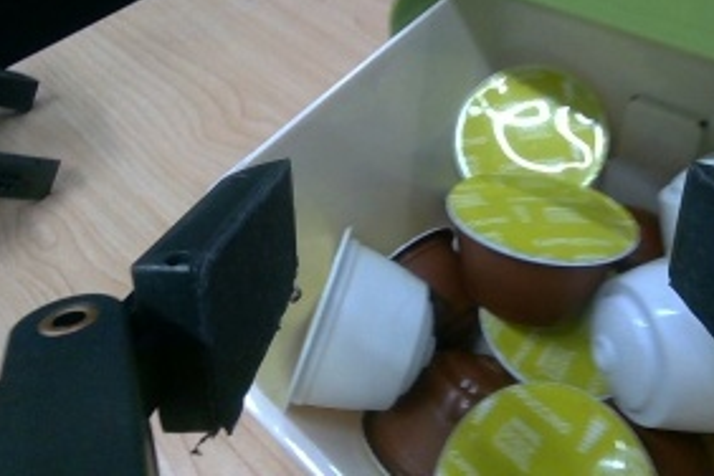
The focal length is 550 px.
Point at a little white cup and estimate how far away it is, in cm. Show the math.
Position in the image: (368, 343)
Opposite edges: (346, 409), (399, 263)
Apparent size = sqrt((399 - 346)^2 + (409 - 263)^2) = 155 px
Actual size: about 4.0 cm
Distance = focal length * actual size / apparent size = 550 * 4.0 / 155 = 14.2 cm
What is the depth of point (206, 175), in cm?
29.8
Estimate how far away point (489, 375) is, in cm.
15.8
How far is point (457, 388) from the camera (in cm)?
15.5
